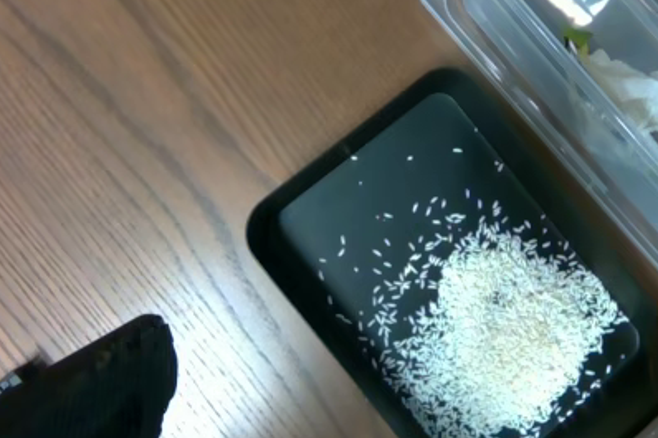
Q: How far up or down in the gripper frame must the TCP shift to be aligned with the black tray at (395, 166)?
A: Down: 11.2 centimeters.
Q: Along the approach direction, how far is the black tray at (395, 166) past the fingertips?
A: 28.0 centimeters.
